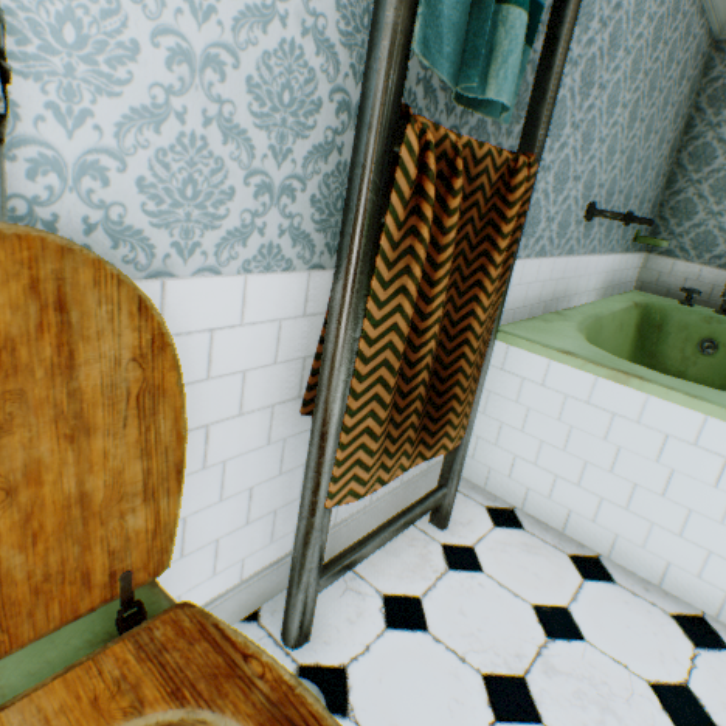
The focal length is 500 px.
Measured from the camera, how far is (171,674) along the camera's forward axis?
0.91 metres

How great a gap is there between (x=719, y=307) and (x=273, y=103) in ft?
14.6

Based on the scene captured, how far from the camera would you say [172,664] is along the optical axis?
3.05 feet

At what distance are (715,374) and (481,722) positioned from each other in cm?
372

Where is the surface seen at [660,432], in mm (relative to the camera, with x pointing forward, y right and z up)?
(2054, 1218, -276)

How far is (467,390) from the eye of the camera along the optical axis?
185cm

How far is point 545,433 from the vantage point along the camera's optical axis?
93.5 inches

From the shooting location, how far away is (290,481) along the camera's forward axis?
1.66 metres

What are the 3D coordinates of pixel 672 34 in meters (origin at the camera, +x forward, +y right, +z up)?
(3.05, 2.00, 2.13)

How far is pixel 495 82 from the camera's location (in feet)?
4.14

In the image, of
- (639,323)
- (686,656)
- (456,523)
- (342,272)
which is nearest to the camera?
(342,272)

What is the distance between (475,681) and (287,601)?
64 cm

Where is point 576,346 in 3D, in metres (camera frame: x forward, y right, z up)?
(2.39, 1.03, 0.09)

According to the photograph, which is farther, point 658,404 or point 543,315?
point 543,315

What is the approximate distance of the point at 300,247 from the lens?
4.32ft

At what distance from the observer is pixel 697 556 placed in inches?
81.0

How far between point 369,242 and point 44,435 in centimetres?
77

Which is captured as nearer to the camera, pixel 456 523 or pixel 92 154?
pixel 92 154

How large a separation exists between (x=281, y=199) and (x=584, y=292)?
2.88 meters

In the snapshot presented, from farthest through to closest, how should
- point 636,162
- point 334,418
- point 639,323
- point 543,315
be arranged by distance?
point 639,323
point 636,162
point 543,315
point 334,418

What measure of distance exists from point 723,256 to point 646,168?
122 centimetres

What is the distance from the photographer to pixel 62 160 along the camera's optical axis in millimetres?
835

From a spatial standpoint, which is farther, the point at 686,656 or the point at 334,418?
the point at 686,656
